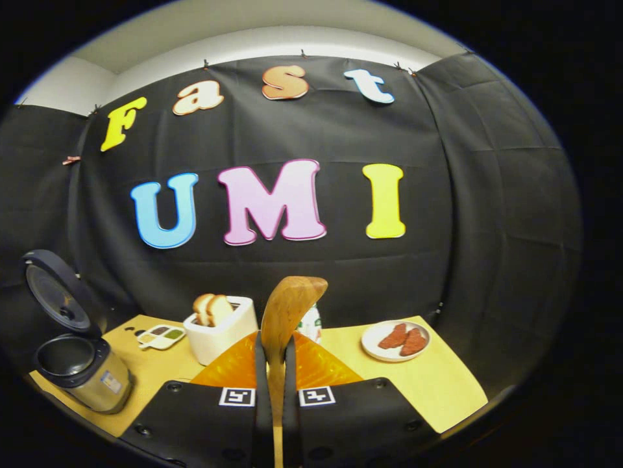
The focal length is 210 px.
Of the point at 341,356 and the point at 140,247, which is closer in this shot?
the point at 341,356

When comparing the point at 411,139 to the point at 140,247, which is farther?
the point at 411,139

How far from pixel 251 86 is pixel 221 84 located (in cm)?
14.5

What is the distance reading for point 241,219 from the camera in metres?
0.676

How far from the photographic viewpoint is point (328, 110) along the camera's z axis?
701 mm

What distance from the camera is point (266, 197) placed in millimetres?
682

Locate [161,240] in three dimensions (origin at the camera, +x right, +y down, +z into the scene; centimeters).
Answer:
(-56.5, 2.4, 63.3)

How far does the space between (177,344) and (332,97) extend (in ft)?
3.966

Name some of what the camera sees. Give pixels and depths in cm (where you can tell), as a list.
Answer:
- rice cooker (81, 367)
- small sectioned dish (161, 336): 46.8 cm
- wooden spoon (289, 312): 9.9 cm
- yellow table (441, 383)
- white toaster (220, 335): 37.5 cm

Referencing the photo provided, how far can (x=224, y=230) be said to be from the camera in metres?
0.669

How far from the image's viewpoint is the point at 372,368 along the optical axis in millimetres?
386

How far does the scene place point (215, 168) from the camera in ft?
2.154

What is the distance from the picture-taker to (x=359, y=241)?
718 millimetres

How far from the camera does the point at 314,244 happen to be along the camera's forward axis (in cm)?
70.3

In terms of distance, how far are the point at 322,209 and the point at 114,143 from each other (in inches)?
39.32

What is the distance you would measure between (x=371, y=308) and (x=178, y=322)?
2.579ft

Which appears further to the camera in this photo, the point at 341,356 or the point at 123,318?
the point at 123,318

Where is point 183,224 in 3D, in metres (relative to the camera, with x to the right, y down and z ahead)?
(-0.460, -0.042, 0.648)
